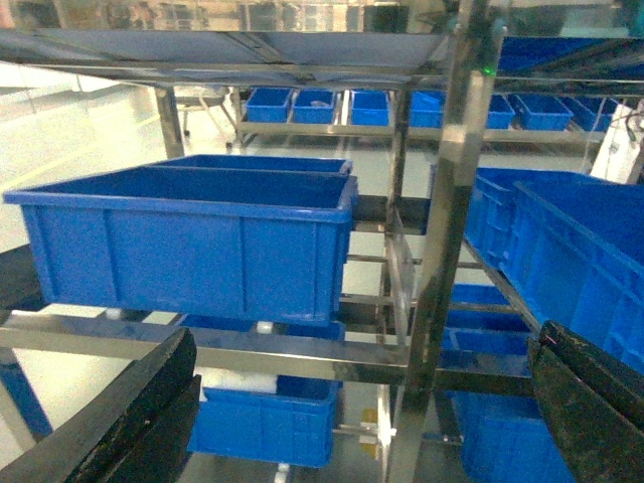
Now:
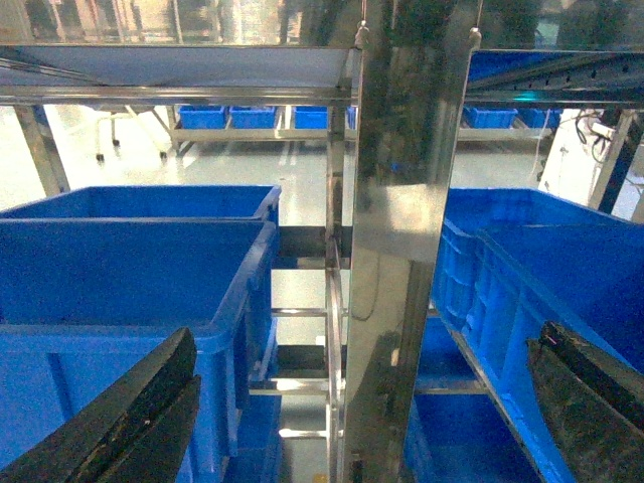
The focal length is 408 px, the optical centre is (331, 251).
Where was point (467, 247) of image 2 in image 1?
[507, 199]
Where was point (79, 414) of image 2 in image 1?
on the gripper
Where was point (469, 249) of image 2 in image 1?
[508, 200]
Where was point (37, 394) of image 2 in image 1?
[228, 246]
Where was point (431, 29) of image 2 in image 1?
[487, 23]
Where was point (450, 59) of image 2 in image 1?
[495, 36]
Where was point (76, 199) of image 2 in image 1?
[191, 162]
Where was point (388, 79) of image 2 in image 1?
[468, 45]
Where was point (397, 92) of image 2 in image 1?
[471, 50]
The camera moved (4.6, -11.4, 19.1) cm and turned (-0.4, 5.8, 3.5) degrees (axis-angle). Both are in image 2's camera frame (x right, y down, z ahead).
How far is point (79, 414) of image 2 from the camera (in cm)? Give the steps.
Same point in image 1: it moves with the camera, so can't triangulate
Estimated depth ≈ 7.1 cm
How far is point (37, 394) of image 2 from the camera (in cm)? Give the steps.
Same point in image 1: (228, 246)
Lens distortion: small
With the camera's turn undone = (228, 246) rotated by (0.4, -5.8, -3.5) degrees = (183, 251)
Parallax in x = 183 − 37 = 146 px
Pixels from centre = 183 − 331 = -148 px
Depth = (focal length × move right − pixels from centre × move ahead) ÷ parallax = (408 × 4.6 − (-148) × 19.1) ÷ 146 = (1876.8 − (-2826.8)) ÷ 146 = 4703.6 ÷ 146 = 32.2 cm
